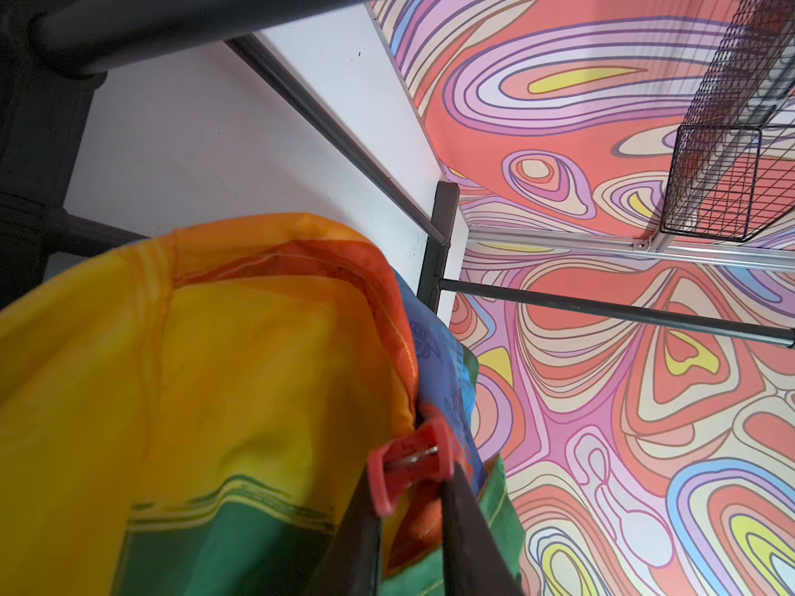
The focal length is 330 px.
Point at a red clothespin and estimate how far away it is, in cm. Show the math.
Position in the image: (415, 458)
Endpoints: (369, 489), (451, 444)
Span in pixels = √((451 − 369)² + (489 − 444)²) = 94 px
Physical span ≈ 2.2 cm
Distance = focal length × physical span ÷ span in pixels = 330 × 2.2 ÷ 94 = 7.7 cm
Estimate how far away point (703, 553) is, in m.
0.63
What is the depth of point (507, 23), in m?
0.42
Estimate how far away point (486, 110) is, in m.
0.56
